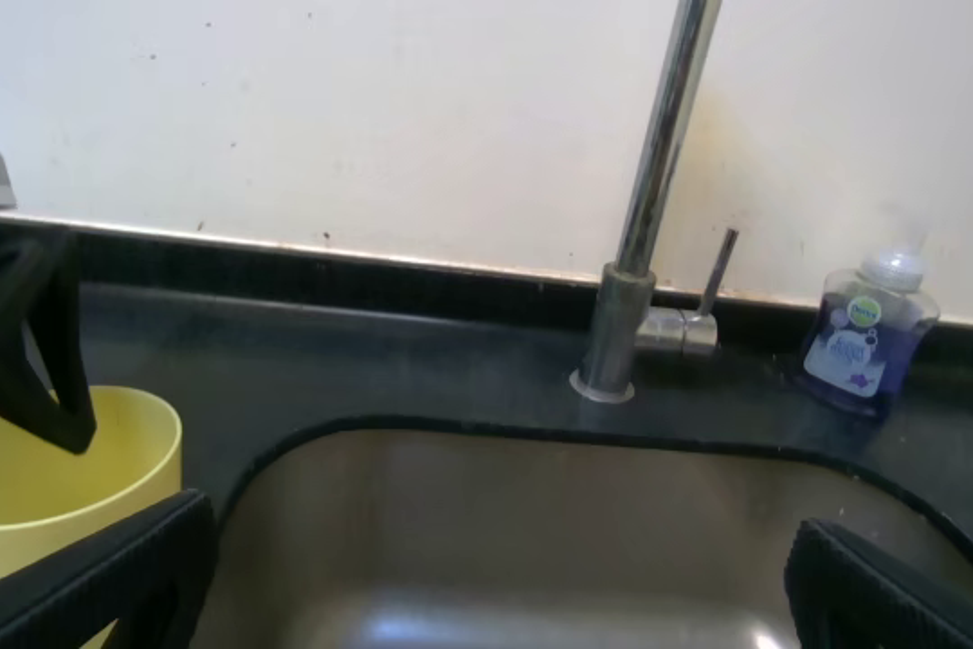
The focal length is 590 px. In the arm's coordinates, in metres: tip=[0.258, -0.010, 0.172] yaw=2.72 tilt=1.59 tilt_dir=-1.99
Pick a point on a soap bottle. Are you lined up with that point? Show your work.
Soap bottle: at (865, 334)
Where the gripper would land if it went straight down: below the picture
Gap right in the picture ≈ 0.269 m
Gap up in the picture ≈ 0.314 m
Picture right, in the arm's axes = (cos(yaw), sin(yaw)) = (cos(2.72), sin(2.72)) = (-0.912, 0.409)
Picture up, in the arm's axes = (-sin(yaw), cos(yaw)) = (-0.409, -0.912)
Move = gap right · picture right + gap up · picture up = 0.269 · (-0.912, 0.409) + 0.314 · (-0.409, -0.912) = (-0.374, -0.176) m
New position = tip + move = (0.258, -0.010) + (-0.374, -0.176) = (-0.116, -0.186) m
Length of the move = √((-0.374)² + (-0.176)²) = 0.413 m
Lined up (within 0.02 m)? 0.413 ≥ 0.02, so no
